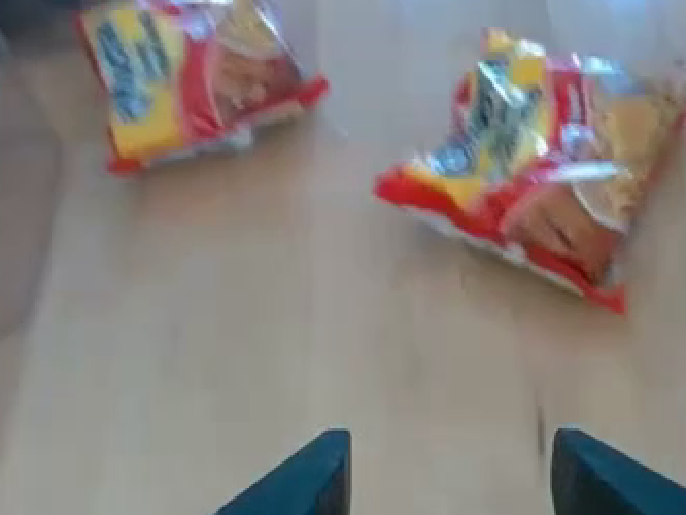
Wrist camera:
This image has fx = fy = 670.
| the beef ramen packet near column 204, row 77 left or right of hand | Left. |
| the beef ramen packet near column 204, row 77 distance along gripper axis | 28 cm. |
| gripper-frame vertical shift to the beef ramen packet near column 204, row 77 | 7 cm up. |
